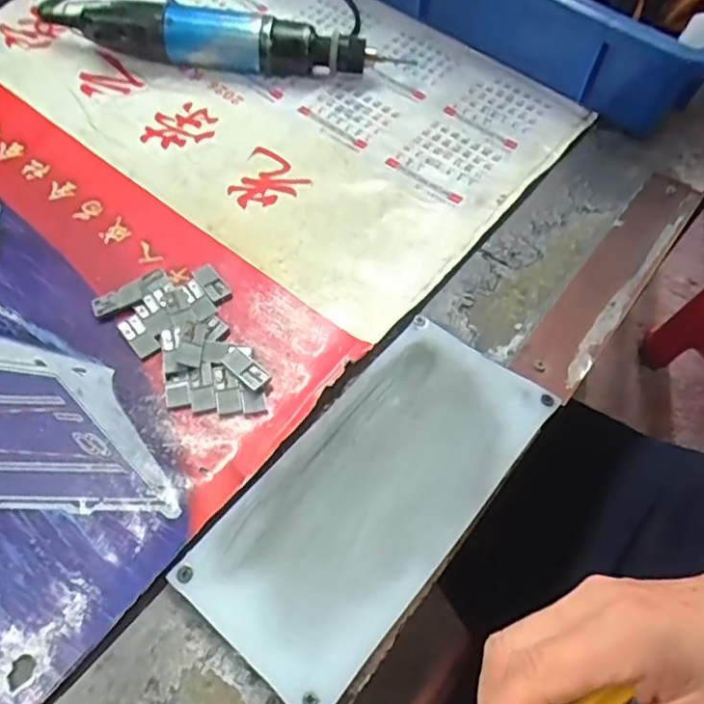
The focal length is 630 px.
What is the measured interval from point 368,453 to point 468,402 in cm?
6.2

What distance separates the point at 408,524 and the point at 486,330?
0.423ft

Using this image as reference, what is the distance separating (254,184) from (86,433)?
201 millimetres

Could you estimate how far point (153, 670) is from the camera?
27.8cm

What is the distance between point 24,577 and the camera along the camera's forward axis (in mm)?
293

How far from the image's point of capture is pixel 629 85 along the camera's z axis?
44.6 cm

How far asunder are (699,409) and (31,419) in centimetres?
105.4

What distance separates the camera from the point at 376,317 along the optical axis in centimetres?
37.4

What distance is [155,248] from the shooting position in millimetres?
400

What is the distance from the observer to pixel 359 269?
395 millimetres

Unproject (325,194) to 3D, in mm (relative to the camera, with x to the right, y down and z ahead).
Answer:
(-18, -107, 430)

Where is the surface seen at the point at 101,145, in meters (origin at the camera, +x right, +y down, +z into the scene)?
(-0.177, -0.146, 0.447)

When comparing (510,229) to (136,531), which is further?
(510,229)

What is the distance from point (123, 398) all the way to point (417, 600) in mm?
186

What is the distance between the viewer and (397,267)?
396 millimetres

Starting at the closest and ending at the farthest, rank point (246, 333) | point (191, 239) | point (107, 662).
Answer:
point (107, 662)
point (246, 333)
point (191, 239)

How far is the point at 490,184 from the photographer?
436 millimetres

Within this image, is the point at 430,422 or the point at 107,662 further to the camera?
the point at 430,422

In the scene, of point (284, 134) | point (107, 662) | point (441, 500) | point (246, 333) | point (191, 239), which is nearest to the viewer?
point (107, 662)

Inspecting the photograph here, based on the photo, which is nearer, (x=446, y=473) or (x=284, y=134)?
(x=446, y=473)

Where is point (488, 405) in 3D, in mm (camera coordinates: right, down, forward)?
(74, 29, 342)

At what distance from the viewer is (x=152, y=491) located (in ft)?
1.04

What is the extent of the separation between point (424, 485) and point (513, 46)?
355 millimetres
